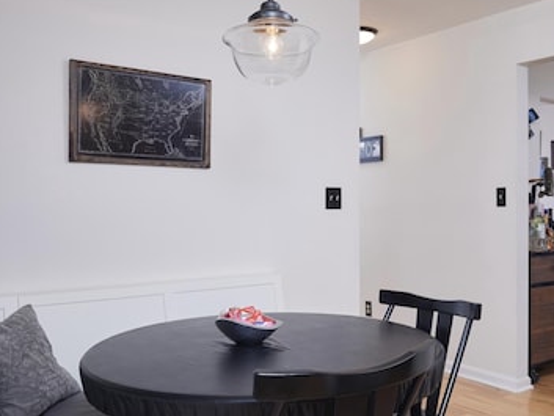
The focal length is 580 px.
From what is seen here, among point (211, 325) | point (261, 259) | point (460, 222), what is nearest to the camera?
point (211, 325)

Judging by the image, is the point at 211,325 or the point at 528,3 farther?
the point at 528,3

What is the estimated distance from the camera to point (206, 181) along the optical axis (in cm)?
295

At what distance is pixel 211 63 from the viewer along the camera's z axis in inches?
116

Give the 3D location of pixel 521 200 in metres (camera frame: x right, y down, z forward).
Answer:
(1.58, -0.05, 3.61)

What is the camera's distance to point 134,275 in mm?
2734

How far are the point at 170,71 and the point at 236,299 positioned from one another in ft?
3.71

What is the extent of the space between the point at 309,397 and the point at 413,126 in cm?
350

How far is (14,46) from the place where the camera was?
2.49 m

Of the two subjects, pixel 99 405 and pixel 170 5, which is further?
pixel 170 5

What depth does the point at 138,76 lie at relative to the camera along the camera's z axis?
8.94ft

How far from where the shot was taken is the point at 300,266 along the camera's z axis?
3.25m

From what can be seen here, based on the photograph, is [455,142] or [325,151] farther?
[455,142]

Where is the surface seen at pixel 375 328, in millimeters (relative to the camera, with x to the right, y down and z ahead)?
(342, 416, 1980)

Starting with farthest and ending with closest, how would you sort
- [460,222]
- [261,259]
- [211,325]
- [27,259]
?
1. [460,222]
2. [261,259]
3. [27,259]
4. [211,325]

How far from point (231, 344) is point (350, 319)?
555 mm

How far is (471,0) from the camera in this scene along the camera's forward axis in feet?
11.4

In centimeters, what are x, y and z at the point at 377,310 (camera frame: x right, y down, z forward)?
(82, 83, 470)

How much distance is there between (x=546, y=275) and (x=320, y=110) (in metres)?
1.94

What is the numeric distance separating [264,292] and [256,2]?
1.51 m

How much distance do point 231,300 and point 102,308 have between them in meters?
0.61

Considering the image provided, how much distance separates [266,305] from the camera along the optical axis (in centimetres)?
297

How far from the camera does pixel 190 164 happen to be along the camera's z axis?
2.88 meters
